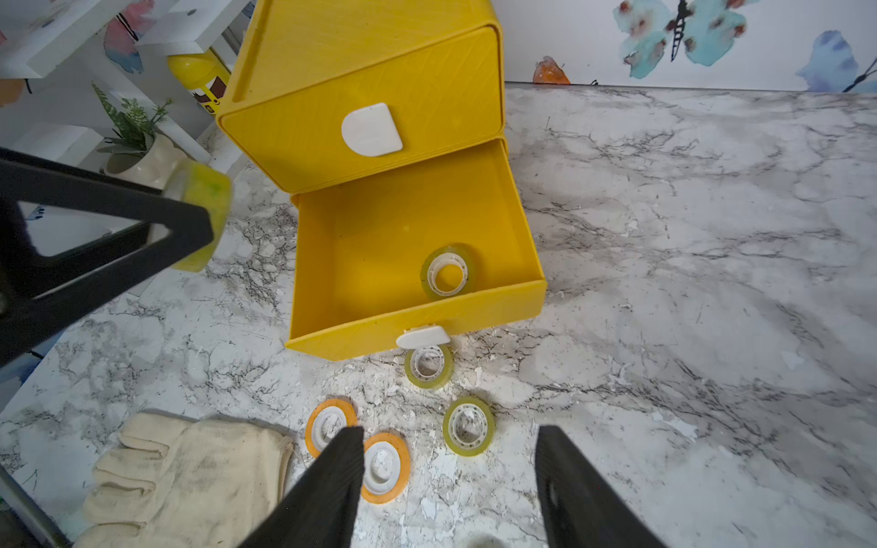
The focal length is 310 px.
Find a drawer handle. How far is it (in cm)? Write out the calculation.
Position in the image: (370, 134)
Opposite edges: (344, 141), (394, 124)
Apparent size = sqrt((394 - 344)^2 + (141 - 124)^2) = 53 px
True size: about 3.7 cm
Distance from the camera = focal length * true size / apparent size = 310 * 3.7 / 53 = 21.6 cm
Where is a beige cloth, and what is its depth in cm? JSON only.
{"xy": [190, 487], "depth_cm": 31.7}
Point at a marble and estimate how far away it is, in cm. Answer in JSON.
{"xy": [695, 355], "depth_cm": 27.5}
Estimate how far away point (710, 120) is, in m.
0.376
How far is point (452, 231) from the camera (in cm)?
29.0
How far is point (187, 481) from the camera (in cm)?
32.0
